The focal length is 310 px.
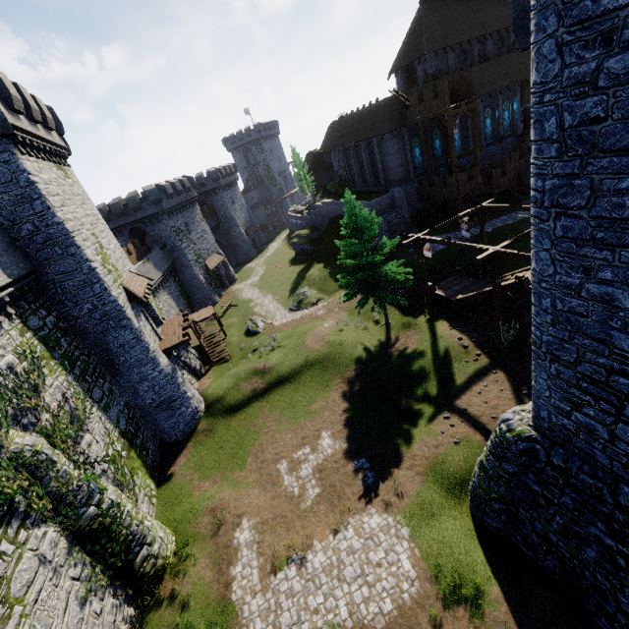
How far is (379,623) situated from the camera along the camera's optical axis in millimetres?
10703

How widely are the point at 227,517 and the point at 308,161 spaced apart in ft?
187

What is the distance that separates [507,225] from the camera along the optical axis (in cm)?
3175

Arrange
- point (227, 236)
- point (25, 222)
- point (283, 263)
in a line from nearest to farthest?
point (25, 222) → point (283, 263) → point (227, 236)

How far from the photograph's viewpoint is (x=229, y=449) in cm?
2095

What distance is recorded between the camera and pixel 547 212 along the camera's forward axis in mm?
6188

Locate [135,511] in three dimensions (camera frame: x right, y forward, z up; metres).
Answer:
(-8.10, 14.21, -8.90)

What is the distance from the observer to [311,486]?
16.5 m

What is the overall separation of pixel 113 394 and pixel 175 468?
6.16 m

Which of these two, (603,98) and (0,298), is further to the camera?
(0,298)

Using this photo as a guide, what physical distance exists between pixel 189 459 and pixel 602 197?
2349cm

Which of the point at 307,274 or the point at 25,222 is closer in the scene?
the point at 25,222

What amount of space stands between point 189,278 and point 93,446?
31.1 meters

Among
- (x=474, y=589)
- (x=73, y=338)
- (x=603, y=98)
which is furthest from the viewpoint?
(x=73, y=338)

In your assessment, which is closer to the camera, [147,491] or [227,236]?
[147,491]

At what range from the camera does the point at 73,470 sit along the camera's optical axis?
12.5 m

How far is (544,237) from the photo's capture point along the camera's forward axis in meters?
6.46

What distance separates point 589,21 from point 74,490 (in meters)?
18.7

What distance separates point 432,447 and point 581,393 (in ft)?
31.5

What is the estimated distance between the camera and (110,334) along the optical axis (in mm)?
19812

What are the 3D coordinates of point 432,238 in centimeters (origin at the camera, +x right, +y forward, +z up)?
(762, 2023, 490)

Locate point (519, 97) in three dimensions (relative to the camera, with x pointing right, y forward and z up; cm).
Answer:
(2527, 3878, 2672)

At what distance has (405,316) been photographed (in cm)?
2606
